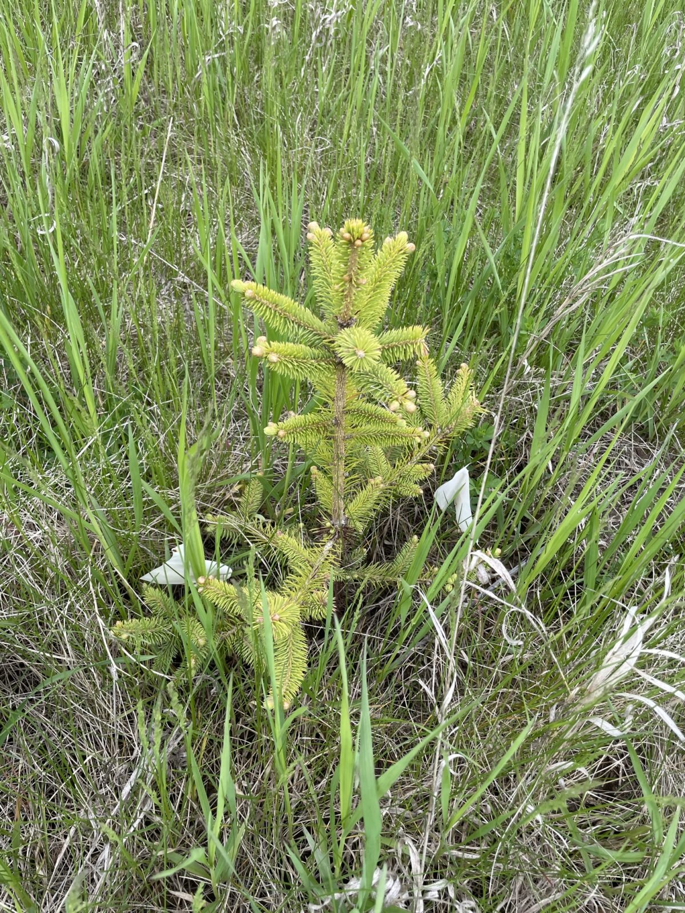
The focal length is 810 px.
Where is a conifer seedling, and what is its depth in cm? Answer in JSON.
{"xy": [337, 449], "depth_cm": 68.9}
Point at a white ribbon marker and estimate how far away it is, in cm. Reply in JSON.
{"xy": [178, 570], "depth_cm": 71.2}
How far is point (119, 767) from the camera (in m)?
0.687
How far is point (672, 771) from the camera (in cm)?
71.7
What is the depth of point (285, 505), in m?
0.816
